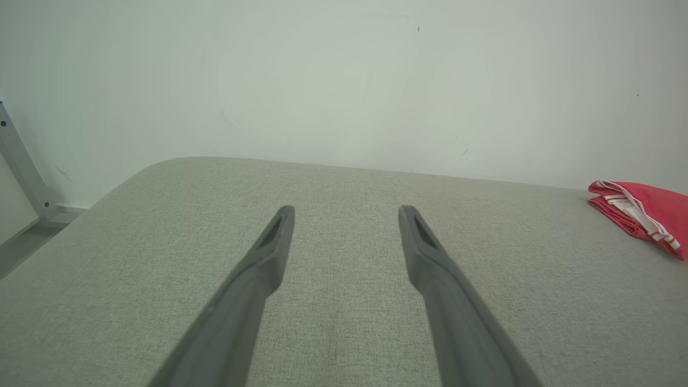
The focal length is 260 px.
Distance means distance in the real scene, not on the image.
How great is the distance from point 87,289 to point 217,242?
11.3 centimetres

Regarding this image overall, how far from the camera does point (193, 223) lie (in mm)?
297

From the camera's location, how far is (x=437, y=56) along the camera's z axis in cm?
52.8

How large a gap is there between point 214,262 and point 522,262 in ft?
1.071

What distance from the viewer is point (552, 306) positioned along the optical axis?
241 mm

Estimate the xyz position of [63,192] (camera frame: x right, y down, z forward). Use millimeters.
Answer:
(-754, 18, 670)

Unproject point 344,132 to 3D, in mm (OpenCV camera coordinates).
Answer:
(4, -123, 604)

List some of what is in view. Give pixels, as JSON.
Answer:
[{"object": "garment", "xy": [644, 214]}, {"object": "grey metal strut", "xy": [21, 166]}]

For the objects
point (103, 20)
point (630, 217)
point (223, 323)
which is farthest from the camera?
point (103, 20)

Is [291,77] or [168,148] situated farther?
[168,148]

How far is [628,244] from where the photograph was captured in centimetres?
34.3

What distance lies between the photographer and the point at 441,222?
331 millimetres

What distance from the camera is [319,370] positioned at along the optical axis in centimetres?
18.3

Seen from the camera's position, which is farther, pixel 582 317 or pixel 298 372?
pixel 582 317

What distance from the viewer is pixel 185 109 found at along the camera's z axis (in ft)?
1.882

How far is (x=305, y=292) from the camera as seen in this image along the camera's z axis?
0.231 m

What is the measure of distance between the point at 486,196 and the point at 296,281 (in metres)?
0.333

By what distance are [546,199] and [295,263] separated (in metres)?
0.442
